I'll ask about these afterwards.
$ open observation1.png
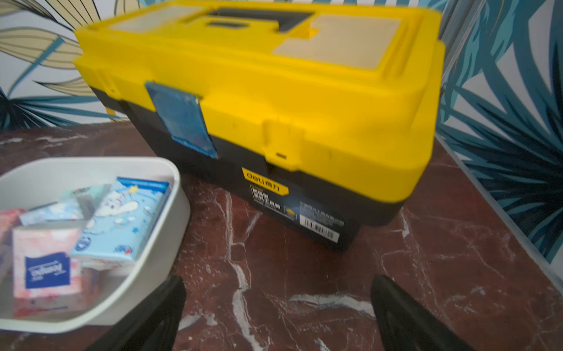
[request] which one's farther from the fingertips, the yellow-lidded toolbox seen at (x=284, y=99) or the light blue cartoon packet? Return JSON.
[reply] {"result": "light blue cartoon packet"}
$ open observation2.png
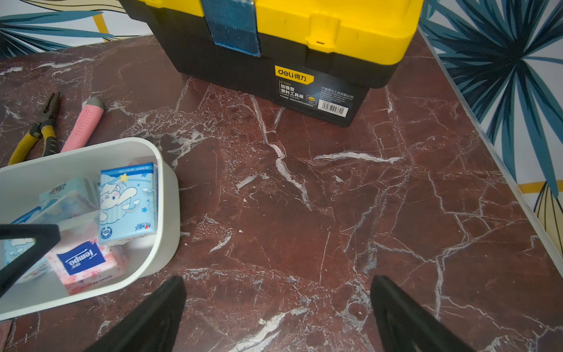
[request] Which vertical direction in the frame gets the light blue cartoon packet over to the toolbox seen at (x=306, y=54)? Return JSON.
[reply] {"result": "up"}
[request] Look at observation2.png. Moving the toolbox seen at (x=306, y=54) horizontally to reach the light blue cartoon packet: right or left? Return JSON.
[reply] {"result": "left"}
